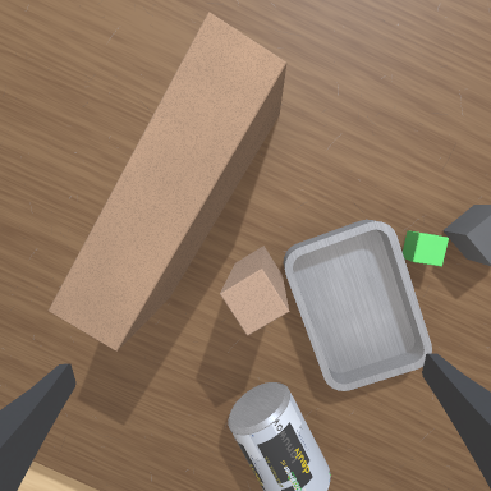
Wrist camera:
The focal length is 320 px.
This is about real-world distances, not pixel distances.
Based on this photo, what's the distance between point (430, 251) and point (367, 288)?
around 73 millimeters

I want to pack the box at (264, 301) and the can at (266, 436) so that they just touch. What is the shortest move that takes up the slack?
around 104 millimeters

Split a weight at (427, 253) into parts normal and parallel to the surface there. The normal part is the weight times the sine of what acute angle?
around 90 deg

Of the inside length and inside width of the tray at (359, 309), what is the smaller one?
around 101 millimeters

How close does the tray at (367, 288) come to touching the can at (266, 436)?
around 39 millimeters

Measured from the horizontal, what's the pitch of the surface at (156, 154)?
around 0 deg

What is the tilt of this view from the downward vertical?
around 9 deg

